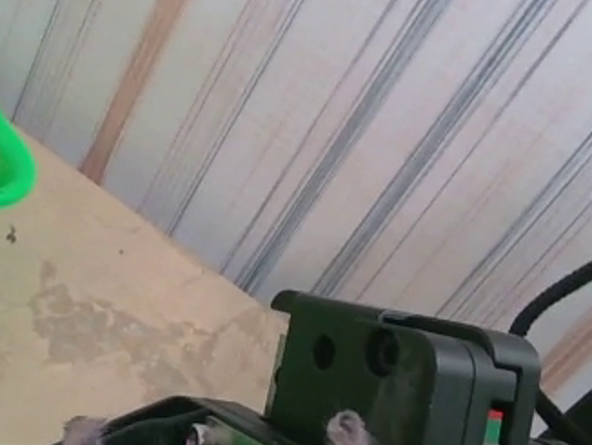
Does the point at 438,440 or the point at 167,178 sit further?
the point at 167,178

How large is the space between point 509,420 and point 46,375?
1.475ft

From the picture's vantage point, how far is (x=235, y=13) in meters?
0.705

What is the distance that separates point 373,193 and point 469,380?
616mm

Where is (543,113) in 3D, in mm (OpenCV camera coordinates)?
(218, -97, 662)

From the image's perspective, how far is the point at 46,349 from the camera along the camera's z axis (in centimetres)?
52.3

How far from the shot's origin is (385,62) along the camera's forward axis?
68.3cm

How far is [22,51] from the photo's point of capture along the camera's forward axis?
0.781 m

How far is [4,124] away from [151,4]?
24.5 cm

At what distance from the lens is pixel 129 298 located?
0.623 metres

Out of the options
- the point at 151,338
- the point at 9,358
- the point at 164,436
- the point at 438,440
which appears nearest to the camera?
the point at 438,440

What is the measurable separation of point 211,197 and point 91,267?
18.8cm

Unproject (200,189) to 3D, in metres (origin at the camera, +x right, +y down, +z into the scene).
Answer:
(-0.106, -0.036, 0.776)

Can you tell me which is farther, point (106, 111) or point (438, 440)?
point (106, 111)

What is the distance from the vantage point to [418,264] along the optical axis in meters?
0.736

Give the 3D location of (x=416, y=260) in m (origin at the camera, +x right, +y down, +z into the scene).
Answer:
(0.119, 0.038, 0.735)

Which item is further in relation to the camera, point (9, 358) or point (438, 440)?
point (9, 358)

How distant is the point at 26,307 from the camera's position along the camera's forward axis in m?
0.543

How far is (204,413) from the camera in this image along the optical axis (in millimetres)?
147

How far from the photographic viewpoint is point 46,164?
2.360 ft

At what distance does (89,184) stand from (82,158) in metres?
0.087

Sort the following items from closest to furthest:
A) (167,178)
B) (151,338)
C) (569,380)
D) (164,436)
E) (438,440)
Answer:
1. (438,440)
2. (164,436)
3. (151,338)
4. (569,380)
5. (167,178)

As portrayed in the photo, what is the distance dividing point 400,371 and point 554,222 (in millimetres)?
613
